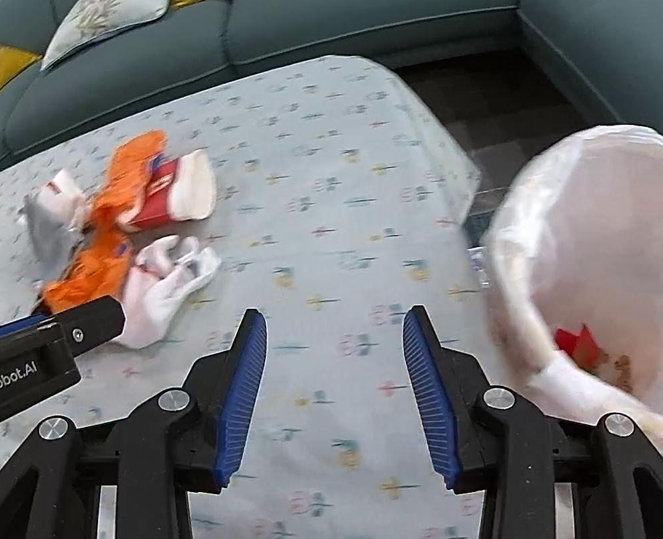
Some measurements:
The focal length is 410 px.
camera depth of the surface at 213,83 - 844 mm
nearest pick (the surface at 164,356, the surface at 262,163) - The surface at 164,356
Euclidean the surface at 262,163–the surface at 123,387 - 240 mm
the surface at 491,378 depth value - 237 mm
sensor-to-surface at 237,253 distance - 334 mm
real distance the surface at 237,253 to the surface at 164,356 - 103 mm
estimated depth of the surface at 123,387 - 283 mm
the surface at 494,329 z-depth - 254 mm
